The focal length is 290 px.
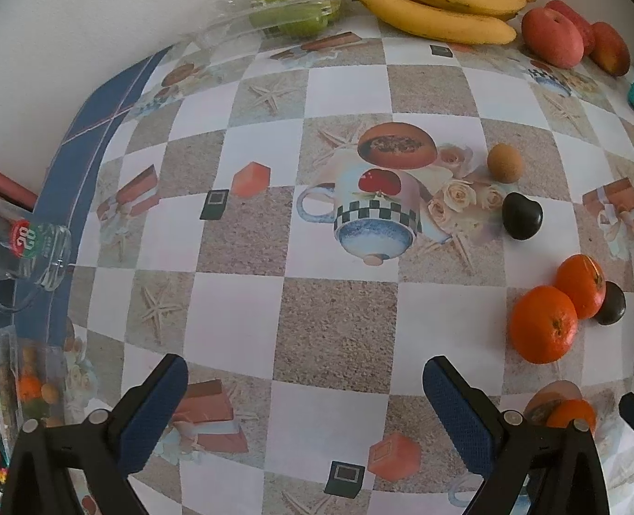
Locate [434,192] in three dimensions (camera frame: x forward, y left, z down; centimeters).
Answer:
(16.4, -7.3, -4.1)

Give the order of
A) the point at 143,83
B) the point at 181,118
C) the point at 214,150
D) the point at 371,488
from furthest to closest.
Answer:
the point at 143,83 → the point at 181,118 → the point at 214,150 → the point at 371,488

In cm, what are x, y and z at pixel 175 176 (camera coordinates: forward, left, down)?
(21.8, 12.2, -7.2)

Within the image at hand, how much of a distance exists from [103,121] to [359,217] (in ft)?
1.40

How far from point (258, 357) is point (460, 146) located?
0.19 m

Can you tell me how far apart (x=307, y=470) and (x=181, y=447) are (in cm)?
9.3

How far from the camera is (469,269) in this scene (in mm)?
147

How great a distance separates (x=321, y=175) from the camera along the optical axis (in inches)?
7.27

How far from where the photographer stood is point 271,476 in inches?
5.34

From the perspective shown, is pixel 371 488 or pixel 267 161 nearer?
pixel 371 488

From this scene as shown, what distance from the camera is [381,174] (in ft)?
0.58

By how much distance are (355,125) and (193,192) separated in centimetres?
13.4

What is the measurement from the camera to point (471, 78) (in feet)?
0.59

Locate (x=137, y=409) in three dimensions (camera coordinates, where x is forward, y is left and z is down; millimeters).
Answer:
(63, 54, 45)

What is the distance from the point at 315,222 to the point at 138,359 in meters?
0.17

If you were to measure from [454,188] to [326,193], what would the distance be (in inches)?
3.25

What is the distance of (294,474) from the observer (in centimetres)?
13.4

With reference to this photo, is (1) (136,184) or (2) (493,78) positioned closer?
(2) (493,78)

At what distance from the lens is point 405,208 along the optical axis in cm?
16.6

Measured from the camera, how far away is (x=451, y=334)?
0.14 metres

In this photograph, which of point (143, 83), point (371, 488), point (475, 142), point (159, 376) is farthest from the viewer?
point (143, 83)

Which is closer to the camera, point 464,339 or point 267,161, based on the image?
point 464,339

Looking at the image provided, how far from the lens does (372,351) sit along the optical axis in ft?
0.48
